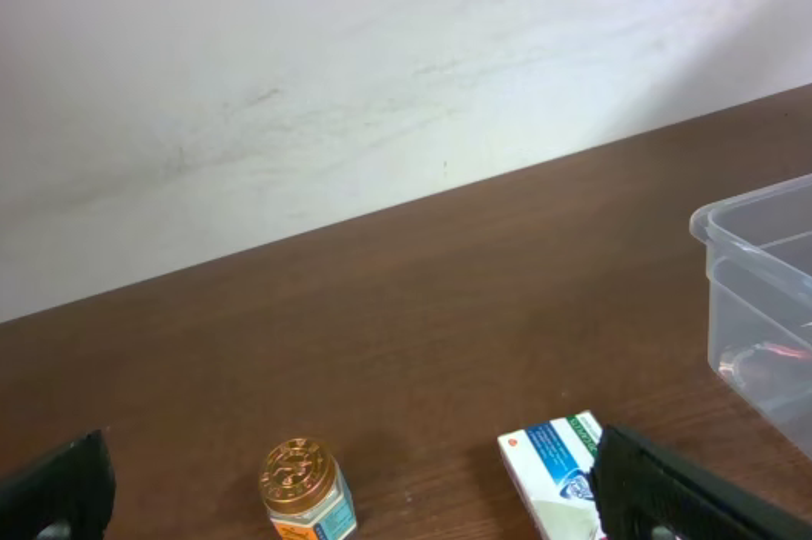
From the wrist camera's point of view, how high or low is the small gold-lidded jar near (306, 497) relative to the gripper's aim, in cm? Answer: down by 12.5 centimeters
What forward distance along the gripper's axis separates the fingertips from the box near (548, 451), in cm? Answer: roughly 11.2 centimeters
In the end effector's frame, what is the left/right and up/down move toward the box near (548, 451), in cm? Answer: right by 9.5 centimeters, down by 11.4 centimeters
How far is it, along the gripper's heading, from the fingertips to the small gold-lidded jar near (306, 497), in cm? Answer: roughly 9.5 centimeters
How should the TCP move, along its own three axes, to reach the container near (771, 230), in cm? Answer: right by 22.7 centimeters, down by 2.4 centimeters, forward by 18.3 centimeters
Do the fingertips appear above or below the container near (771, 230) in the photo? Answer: below
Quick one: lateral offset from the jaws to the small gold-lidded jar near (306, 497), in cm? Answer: left by 2.4 centimeters
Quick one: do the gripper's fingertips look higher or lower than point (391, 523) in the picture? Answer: higher
